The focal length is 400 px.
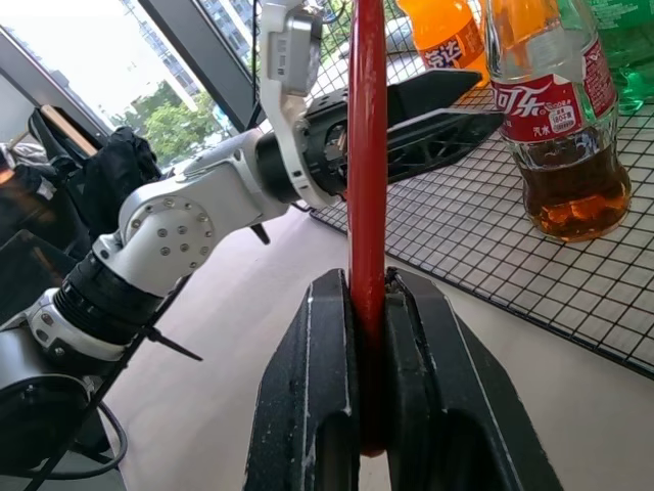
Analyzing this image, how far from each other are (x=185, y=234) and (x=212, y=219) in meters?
0.02

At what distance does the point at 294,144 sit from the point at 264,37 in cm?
5.6

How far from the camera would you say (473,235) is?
283 millimetres

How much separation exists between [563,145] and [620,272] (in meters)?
0.07

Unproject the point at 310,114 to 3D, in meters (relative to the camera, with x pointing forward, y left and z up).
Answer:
(0.233, 0.007, 0.076)

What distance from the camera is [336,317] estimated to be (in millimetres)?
71

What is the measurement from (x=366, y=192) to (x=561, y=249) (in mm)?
213

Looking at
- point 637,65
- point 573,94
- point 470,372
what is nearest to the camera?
point 470,372

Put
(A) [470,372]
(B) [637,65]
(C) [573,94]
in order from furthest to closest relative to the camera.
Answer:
(B) [637,65]
(C) [573,94]
(A) [470,372]

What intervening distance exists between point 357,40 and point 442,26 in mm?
368

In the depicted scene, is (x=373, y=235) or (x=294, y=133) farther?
(x=294, y=133)

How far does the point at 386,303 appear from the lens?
0.08 m

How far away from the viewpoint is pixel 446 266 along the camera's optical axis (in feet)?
0.90

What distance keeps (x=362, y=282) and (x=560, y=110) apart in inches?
7.19

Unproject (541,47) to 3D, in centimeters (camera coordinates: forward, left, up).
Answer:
(19.3, -10.6, 9.6)

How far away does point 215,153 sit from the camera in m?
0.26

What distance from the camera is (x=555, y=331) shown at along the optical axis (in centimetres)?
20.3

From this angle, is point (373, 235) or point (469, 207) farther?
point (469, 207)

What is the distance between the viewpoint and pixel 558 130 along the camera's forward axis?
20.6 centimetres

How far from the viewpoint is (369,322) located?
0.247ft

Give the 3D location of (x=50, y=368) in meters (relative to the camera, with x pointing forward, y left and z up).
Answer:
(0.257, 0.175, -0.079)

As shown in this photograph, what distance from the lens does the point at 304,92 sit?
0.22 meters

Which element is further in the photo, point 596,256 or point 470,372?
point 596,256
